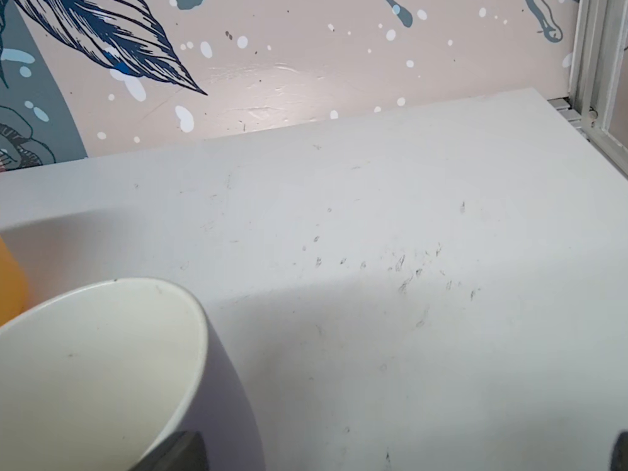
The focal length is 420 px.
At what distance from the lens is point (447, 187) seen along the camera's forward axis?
0.346m

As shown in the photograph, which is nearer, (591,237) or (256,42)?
(591,237)

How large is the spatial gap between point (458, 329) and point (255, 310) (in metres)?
0.131

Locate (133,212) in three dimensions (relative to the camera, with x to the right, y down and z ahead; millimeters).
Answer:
(-150, -21, 415)

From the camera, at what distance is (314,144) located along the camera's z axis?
44.8 centimetres

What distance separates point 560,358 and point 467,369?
5.1 cm

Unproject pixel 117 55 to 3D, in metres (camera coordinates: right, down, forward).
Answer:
(-0.195, -0.176, 0.485)

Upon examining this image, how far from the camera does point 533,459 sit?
0.181 meters

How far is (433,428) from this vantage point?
20.5 cm

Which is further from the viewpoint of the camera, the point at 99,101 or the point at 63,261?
the point at 99,101

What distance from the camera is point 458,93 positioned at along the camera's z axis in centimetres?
48.2

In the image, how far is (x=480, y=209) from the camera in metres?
0.316

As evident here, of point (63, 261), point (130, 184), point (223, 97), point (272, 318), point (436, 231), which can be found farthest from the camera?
point (223, 97)

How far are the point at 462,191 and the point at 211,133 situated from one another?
11.96 inches

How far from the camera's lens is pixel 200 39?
0.472 meters

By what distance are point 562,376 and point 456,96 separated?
0.363 metres

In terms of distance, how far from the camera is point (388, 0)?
1.433 ft

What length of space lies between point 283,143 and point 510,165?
23.5 cm

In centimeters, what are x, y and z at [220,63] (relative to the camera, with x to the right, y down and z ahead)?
(-9.5, -17.5, 48.2)

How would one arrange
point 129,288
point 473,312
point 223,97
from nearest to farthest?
1. point 129,288
2. point 473,312
3. point 223,97

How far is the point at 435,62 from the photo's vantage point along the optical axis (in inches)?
18.32

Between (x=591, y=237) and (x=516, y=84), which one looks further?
(x=516, y=84)

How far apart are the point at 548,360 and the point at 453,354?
0.051 metres
